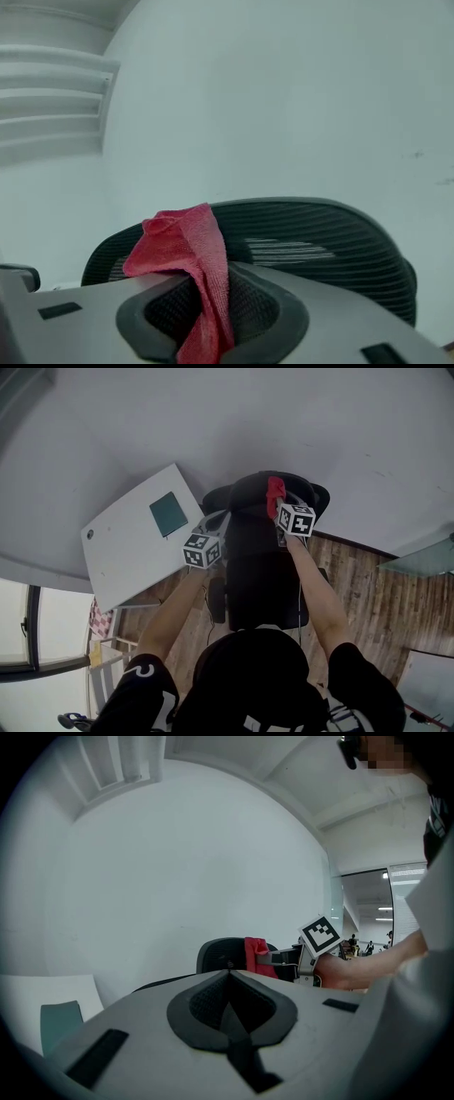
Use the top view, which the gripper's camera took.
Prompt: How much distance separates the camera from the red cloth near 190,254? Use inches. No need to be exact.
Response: About 3 inches.

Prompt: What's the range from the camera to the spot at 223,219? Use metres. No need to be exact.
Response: Roughly 0.13 metres from the viewpoint.

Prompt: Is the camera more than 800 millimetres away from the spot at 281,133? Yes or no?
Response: No.

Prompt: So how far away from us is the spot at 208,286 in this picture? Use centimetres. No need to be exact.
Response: Roughly 8 centimetres from the viewpoint.

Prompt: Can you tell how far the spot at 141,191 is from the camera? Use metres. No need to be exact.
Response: Approximately 0.68 metres.

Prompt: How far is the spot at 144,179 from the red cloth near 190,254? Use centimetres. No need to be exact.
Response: Best guess: 68 centimetres.

